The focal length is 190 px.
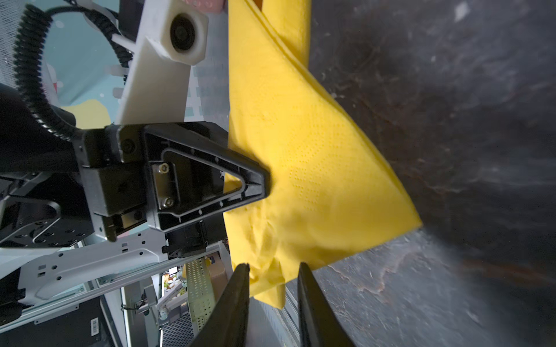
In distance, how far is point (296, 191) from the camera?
0.10 metres

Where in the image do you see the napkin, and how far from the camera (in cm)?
[301, 150], 9.4 cm

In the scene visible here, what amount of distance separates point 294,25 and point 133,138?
10.6cm

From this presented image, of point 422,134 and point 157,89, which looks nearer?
point 422,134

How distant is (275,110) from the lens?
0.10 metres

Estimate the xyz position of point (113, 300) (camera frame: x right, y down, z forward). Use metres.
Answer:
(-0.638, 0.506, 0.775)

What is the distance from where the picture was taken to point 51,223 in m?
0.17

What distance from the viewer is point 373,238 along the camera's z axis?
8.4cm

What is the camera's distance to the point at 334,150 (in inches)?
3.34

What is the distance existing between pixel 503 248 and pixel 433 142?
1.63 inches

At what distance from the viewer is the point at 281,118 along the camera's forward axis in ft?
0.31

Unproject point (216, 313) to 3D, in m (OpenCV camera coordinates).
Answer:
(-0.019, 0.046, 0.065)

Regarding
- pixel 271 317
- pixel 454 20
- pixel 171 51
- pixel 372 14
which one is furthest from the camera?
pixel 271 317

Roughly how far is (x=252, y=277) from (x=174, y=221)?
0.211 ft

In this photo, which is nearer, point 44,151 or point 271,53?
point 271,53

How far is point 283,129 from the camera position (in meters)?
0.10

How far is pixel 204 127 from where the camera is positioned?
152mm

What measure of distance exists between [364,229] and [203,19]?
0.15 meters
